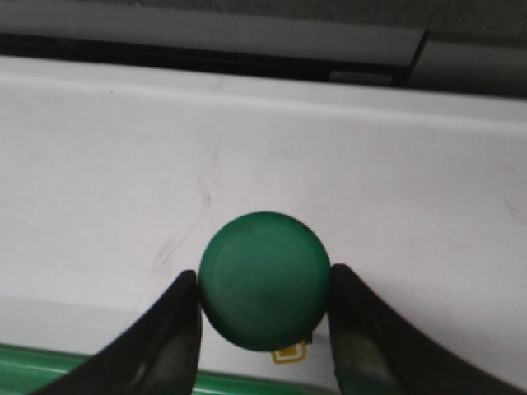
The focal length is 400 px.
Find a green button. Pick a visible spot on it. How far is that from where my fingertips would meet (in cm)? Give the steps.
Where the fingertips would meet: pixel (271, 299), depth ≈ 11.7 cm
Green button: pixel (264, 269), depth ≈ 11.4 cm
Forward = object depth − fingertip depth = 11.4 − 11.7 = -0.3 cm
Right of the fingertips ≈ -0.2 cm
Down from the fingertips ≈ -0.9 cm
Distance = √(forward² + right² + down²) = √((-0.3)² + (-0.2)² + (-0.9)²) = 1.0 cm
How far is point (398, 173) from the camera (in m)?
0.24
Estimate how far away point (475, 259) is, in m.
0.22
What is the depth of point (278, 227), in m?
0.12
